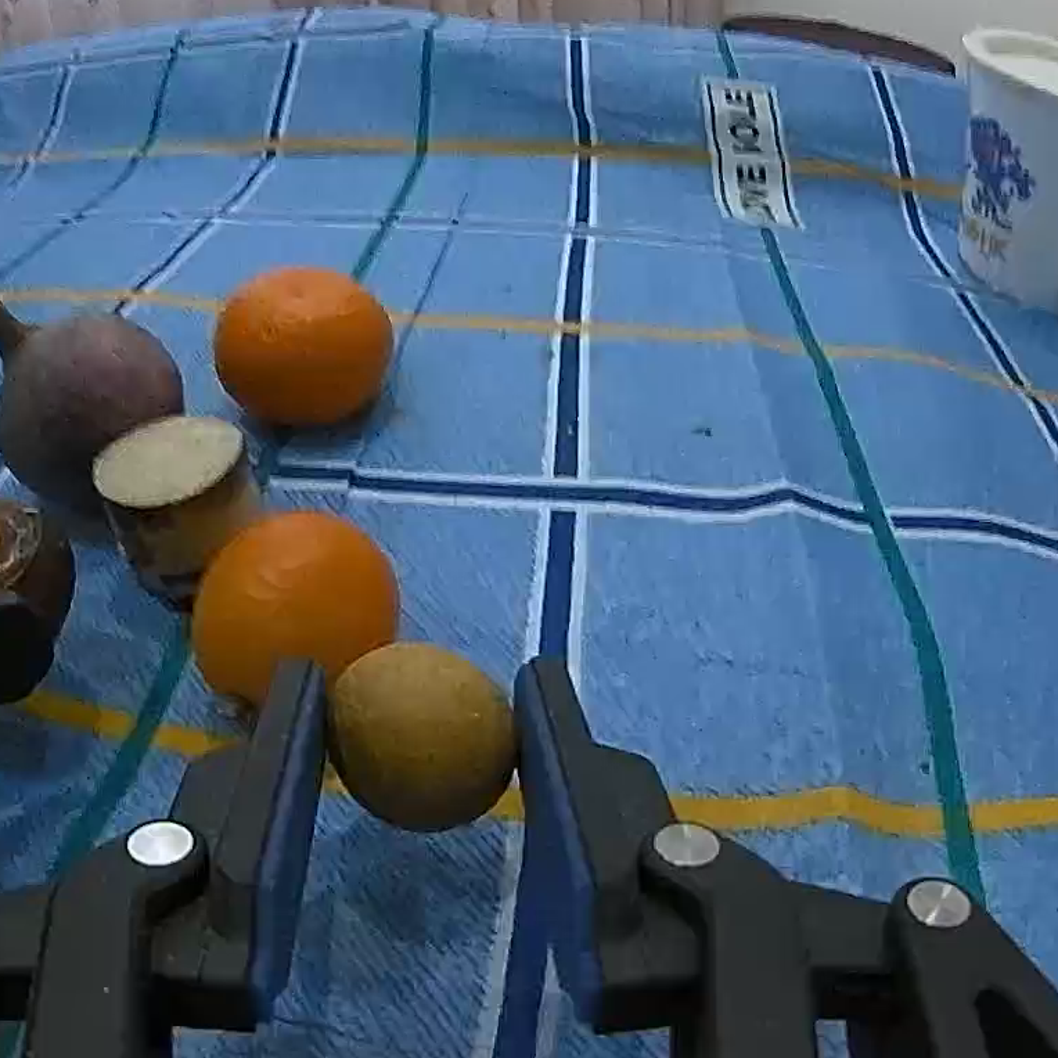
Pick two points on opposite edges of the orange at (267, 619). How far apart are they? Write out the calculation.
Actual span ≈ 3.8 cm
Endpoints: (199, 665), (377, 546)
Span in the image = √((377 - 199)² + (665 - 546)²) = 214 px
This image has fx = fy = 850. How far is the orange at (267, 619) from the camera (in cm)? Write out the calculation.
Depth = focal length × actual span / span in the image = 850 × 3.8 / 214 = 15.1 cm
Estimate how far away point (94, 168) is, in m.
0.422
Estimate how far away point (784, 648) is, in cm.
15.2
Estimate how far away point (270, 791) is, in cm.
8.9
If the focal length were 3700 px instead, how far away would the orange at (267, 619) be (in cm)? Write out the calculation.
Depth = focal length × actual span / span in the image = 3700 × 3.8 / 214 = 65.7 cm
